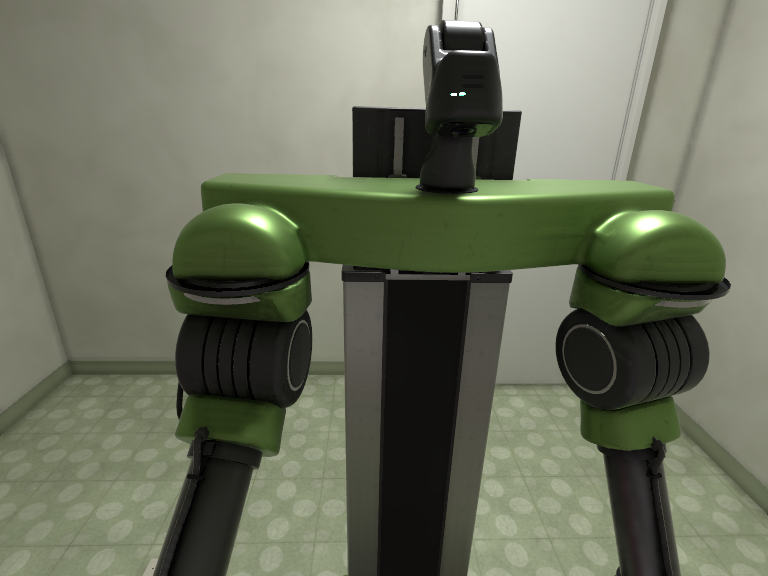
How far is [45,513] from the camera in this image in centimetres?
152.8

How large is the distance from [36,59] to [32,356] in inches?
54.05

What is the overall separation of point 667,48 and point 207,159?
6.970ft

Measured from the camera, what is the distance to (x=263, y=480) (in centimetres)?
168.9

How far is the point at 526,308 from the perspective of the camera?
7.119 ft

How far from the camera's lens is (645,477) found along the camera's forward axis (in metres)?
0.472

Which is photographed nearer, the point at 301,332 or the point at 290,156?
the point at 301,332

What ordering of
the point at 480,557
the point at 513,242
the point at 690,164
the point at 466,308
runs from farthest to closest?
the point at 690,164 → the point at 480,557 → the point at 466,308 → the point at 513,242

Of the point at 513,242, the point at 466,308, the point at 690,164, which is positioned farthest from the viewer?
the point at 690,164

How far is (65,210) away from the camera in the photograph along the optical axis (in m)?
2.011

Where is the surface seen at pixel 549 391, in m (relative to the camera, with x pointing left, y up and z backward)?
(-0.911, -0.570, -2.296)

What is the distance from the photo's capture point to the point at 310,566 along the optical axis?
4.490 feet

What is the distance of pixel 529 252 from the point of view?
44.7 cm

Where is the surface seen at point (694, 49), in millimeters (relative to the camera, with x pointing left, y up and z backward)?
(-1371, 1053, -1841)

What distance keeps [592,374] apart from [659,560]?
22.0 cm

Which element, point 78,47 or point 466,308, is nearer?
point 466,308

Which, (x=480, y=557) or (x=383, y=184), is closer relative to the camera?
(x=383, y=184)

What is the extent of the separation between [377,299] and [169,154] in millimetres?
1764

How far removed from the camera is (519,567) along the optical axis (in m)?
1.381

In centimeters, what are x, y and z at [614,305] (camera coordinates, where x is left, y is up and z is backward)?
(-23.4, -1.8, -42.3)

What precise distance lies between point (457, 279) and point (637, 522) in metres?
0.358

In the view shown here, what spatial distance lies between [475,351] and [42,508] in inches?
71.57

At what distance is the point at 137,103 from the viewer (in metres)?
1.849
